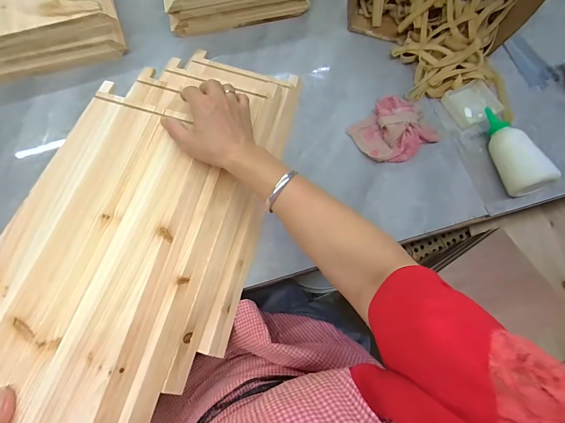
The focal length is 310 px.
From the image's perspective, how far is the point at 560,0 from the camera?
627 millimetres

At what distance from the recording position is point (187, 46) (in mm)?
566

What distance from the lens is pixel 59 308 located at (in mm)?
361

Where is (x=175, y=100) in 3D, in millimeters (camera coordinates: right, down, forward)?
(-158, -165, 465)

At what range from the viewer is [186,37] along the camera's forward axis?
22.48 inches

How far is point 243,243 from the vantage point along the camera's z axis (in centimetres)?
44.4

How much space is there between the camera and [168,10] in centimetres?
51.9

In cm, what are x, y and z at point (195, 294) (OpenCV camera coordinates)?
(-11.0, 10.5, 39.8)

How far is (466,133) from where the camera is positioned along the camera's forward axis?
20.43 inches

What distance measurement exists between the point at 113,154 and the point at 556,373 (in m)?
0.484

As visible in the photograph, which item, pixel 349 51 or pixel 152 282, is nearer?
pixel 152 282

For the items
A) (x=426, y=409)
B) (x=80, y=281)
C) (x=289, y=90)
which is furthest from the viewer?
(x=289, y=90)

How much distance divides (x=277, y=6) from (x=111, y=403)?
2.095ft

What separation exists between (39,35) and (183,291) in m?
0.465

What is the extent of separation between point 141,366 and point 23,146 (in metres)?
0.398

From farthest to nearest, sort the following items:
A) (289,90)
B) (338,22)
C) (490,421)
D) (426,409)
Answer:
(338,22) → (289,90) → (426,409) → (490,421)

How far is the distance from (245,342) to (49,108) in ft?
1.614

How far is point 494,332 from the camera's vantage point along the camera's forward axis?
0.200m

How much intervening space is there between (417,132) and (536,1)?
0.804ft

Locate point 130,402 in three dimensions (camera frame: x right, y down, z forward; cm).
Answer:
(-16.6, 20.9, 34.4)

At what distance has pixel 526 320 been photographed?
74.1 cm

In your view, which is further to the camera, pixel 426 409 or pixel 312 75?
pixel 312 75

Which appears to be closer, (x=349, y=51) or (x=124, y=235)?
(x=124, y=235)
